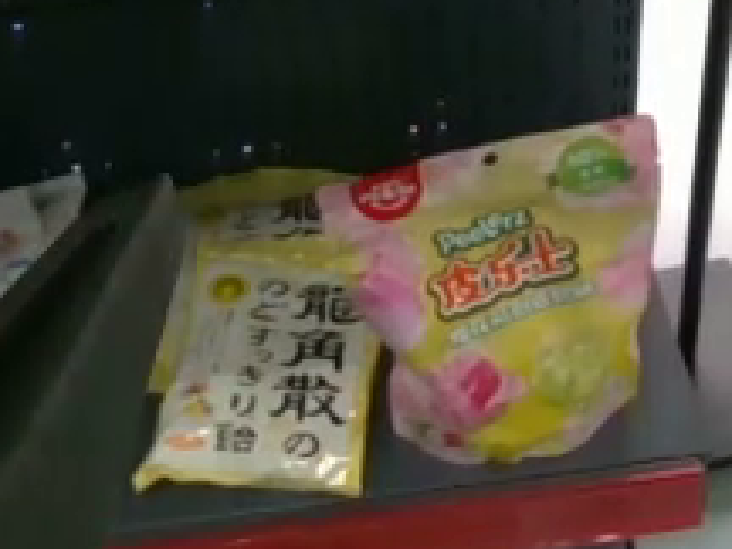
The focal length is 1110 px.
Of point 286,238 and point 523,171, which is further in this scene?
point 286,238

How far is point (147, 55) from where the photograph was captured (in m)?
0.78

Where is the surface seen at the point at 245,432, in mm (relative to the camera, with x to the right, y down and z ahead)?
(-67, 93, 672)

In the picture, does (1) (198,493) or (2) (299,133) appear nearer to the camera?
(1) (198,493)

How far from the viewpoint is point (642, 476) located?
648mm

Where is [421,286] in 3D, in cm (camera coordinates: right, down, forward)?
(3.1, 0.7, 58.1)

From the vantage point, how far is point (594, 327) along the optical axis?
0.61 meters

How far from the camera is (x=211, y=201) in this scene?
0.82 m

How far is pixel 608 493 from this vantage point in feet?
2.13

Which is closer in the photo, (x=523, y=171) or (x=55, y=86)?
(x=523, y=171)

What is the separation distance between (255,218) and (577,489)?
29.8 cm

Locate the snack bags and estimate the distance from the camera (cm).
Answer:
(506,289), 58.9 cm

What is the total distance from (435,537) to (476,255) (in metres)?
0.19

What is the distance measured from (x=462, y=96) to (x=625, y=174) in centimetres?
27.8

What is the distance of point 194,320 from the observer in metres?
0.73

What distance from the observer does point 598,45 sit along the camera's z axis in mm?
786

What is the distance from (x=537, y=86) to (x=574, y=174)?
273mm

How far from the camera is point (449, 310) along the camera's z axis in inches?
23.21
